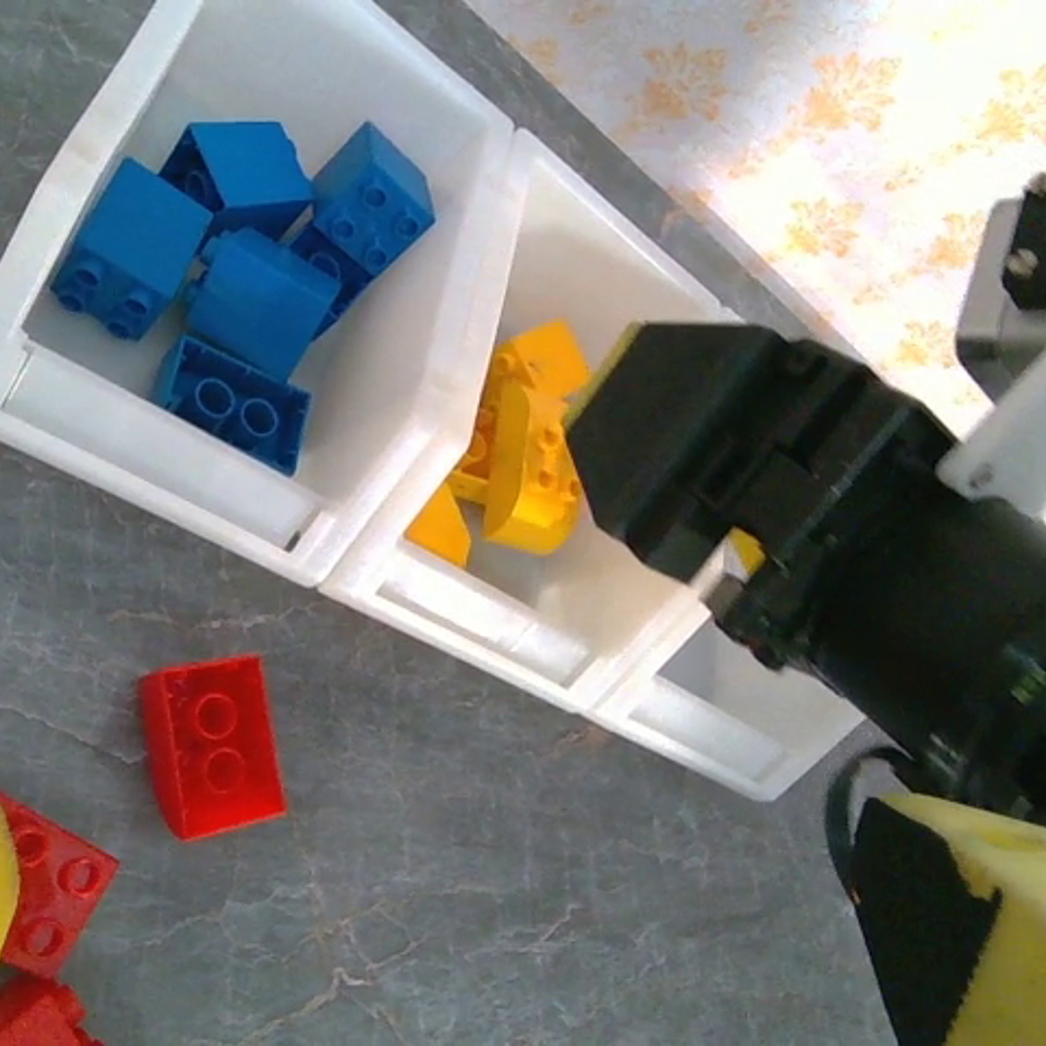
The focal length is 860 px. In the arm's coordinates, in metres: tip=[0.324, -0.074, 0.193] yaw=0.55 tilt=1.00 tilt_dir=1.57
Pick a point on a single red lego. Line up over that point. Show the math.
Single red lego: pixel (212, 746)
Spot straight below the gripper: (34, 839)
Gap right in the picture ~ 0.046 m
Gap up in the picture ~ 0.026 m
Picture right, in the arm's axes = (cos(yaw), sin(yaw)) = (cos(0.55), sin(0.55)) = (0.853, 0.523)
Picture up, in the arm's axes = (-sin(yaw), cos(yaw)) = (-0.523, 0.853)
Move = gap right * picture right + gap up * picture up = 0.046 * (0.853, 0.523) + 0.026 * (-0.523, 0.853) = (0.026, 0.046) m
New position = tip + move = (0.324, -0.074) + (0.026, 0.046) = (0.350, -0.028) m
Distance to move = sqrt(0.026**2 + 0.046**2) = 0.053 m
Lined up before the move (within 0.02 m)? 0.053 >= 0.02, so no
